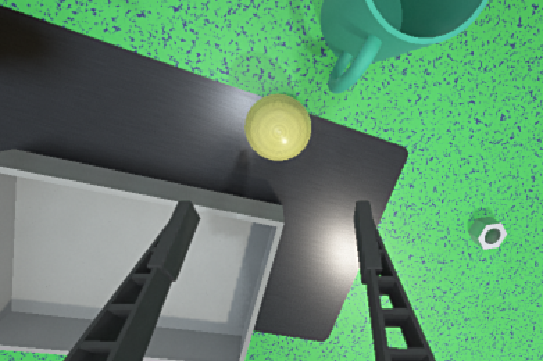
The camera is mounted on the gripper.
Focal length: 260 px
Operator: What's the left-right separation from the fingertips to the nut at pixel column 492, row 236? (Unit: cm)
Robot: 23.6 centimeters right
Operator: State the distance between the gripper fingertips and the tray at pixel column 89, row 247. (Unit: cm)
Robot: 24.7 centimeters
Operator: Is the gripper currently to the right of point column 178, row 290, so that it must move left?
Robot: yes
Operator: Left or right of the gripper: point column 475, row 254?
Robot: right
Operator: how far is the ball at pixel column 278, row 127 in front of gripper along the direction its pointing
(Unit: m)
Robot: 0.088 meters
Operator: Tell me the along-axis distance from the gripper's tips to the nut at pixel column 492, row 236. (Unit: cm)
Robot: 9.9 centimeters
